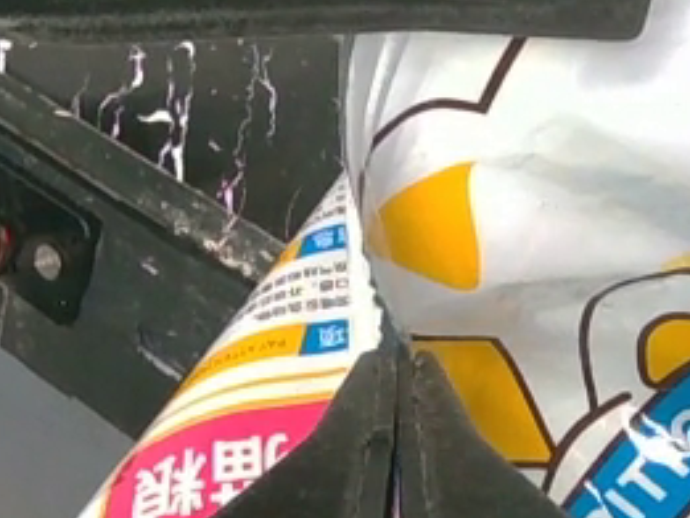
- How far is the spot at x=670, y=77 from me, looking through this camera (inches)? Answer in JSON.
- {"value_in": 6}
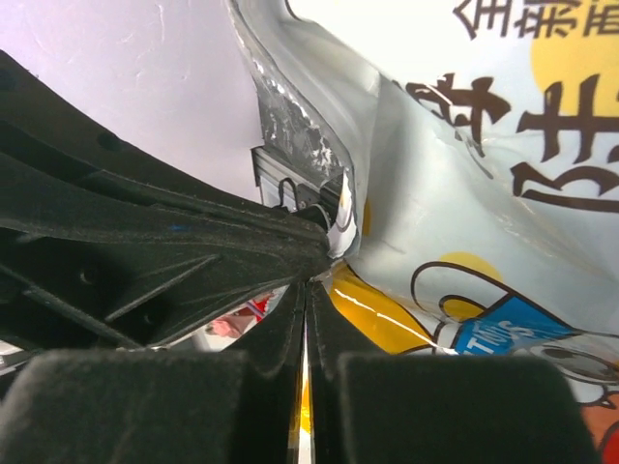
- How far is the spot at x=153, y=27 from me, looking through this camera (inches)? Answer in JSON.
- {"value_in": 26}
